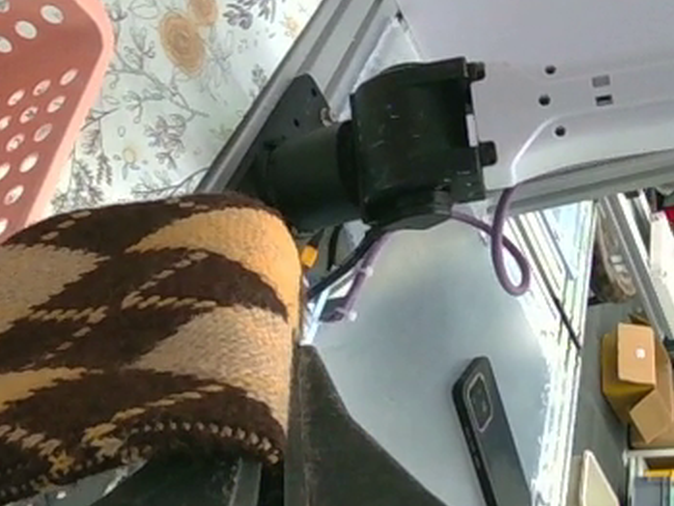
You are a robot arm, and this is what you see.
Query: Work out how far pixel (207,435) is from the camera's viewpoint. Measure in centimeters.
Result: roughly 9.0 centimeters
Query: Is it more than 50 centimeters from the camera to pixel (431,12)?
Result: yes
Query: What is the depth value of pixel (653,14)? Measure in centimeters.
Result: roughly 73.1 centimeters
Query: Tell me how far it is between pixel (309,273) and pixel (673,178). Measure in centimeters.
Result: roughly 36.4 centimeters
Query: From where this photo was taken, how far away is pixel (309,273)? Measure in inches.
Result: roughly 22.1 inches
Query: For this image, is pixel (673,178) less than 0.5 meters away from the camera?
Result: no
